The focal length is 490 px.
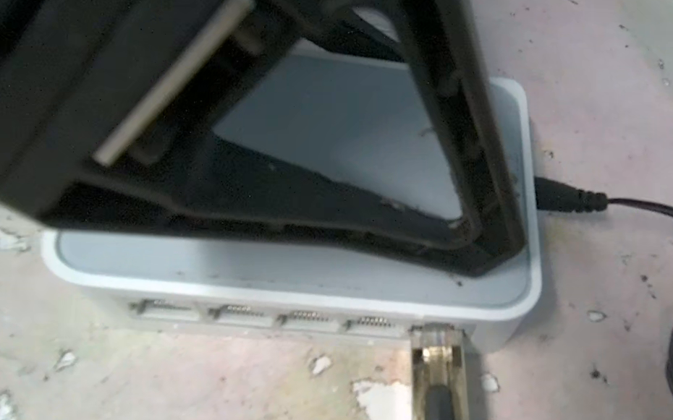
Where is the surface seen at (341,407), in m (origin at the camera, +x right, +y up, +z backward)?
(0.002, -0.043, -0.112)

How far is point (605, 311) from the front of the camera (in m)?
0.120

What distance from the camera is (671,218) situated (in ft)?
0.443

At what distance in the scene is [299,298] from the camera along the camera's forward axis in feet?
0.338

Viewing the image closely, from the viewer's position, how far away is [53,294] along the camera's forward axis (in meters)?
0.131

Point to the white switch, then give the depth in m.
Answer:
(306,280), 0.105 m

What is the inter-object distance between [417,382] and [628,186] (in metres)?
0.095

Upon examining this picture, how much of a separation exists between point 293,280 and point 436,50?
0.187 ft

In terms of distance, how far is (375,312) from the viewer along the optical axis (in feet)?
0.336

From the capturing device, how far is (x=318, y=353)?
0.119 m

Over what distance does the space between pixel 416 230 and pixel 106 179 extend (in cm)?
5.0

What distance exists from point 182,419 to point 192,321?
0.067 feet

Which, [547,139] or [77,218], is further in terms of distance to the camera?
[547,139]

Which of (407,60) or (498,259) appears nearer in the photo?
(407,60)

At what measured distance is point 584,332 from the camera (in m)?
0.118

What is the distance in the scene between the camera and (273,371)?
11.8 cm

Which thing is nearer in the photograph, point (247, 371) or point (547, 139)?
point (247, 371)

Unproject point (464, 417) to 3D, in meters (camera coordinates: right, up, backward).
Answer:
(0.027, -0.040, -0.095)

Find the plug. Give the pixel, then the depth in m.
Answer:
(436, 383), 0.099 m
